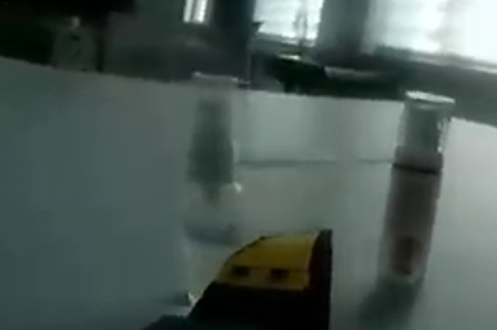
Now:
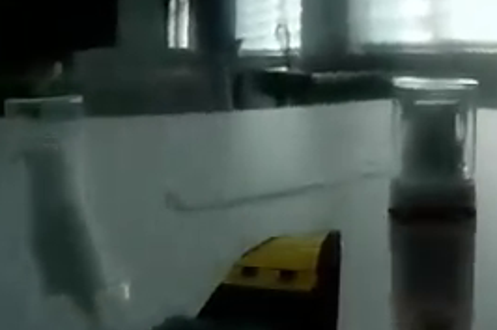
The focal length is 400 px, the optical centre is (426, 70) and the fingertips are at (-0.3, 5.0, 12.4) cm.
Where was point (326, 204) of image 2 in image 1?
[323, 185]
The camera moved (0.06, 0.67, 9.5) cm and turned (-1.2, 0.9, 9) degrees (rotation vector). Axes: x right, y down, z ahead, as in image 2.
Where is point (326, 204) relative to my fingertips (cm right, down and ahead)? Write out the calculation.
In image 1: (323, 185)
Lens distortion: too large to triangulate
Depth by eye ≈ 33.0 cm
Right of the camera ≈ -8.9 cm
Down from the camera ≈ 11.8 cm
From the fingertips = (right, down, depth) - fingertips = (-8.9, 11.8, 33.0) - (-0.3, 5.0, 12.4) = (-8.6, 6.8, 20.6) cm
Between the fingers? no
